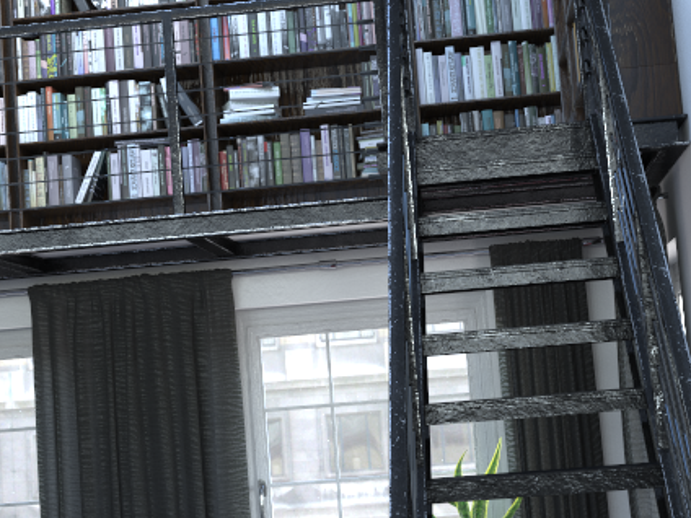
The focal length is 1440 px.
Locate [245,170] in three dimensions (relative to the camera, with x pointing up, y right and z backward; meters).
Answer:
(0.39, -0.44, -6.36)

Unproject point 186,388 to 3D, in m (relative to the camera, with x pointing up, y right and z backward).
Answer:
(-0.57, -0.71, -6.43)

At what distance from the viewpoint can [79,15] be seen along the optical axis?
21.3ft

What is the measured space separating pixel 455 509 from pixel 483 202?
165cm

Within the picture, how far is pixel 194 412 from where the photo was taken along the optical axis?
6.41 metres

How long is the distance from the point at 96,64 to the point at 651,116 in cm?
292

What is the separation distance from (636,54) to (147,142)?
264cm

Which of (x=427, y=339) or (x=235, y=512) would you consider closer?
(x=427, y=339)

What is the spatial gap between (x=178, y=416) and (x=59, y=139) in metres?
1.35

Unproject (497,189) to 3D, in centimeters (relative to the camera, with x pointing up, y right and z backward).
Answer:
(27, 59, -554)

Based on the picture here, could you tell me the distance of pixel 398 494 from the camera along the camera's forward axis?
2.65 metres

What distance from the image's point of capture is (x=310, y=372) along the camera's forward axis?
666 centimetres

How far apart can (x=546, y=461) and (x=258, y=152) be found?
6.06ft

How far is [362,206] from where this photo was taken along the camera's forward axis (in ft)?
18.4

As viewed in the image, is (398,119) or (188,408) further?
(188,408)

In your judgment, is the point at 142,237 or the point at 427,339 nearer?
the point at 427,339

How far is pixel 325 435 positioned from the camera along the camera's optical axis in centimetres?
662

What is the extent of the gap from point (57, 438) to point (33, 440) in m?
0.33

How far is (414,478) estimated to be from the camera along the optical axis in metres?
3.19

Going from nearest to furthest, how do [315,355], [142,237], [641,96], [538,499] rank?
[641,96] < [142,237] < [538,499] < [315,355]

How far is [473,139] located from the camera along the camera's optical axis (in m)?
4.41

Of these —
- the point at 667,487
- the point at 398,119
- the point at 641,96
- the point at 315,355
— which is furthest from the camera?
the point at 315,355

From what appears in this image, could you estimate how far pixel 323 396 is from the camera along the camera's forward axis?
664 cm
